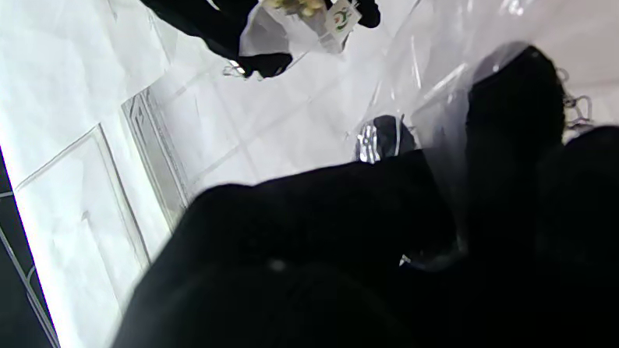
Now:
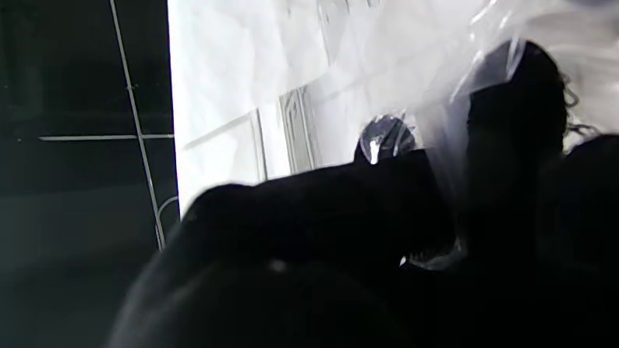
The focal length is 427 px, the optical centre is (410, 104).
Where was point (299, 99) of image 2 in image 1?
[144, 103]
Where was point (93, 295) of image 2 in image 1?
out of view
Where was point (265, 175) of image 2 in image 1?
[123, 194]
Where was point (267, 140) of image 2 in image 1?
[117, 154]
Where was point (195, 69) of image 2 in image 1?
[17, 97]
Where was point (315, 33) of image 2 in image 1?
[147, 32]
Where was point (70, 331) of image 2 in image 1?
out of view
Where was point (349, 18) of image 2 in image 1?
hidden
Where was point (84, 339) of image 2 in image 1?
out of view
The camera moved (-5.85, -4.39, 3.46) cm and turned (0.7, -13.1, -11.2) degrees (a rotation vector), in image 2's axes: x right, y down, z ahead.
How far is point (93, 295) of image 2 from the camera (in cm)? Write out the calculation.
Match in image 1: out of view, so can't triangulate
Estimated depth ≈ 160.3 cm
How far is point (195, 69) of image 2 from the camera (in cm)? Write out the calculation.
Match in image 1: (17, 97)
Lens distortion: too large to triangulate
Estimated depth ≈ 71.3 cm
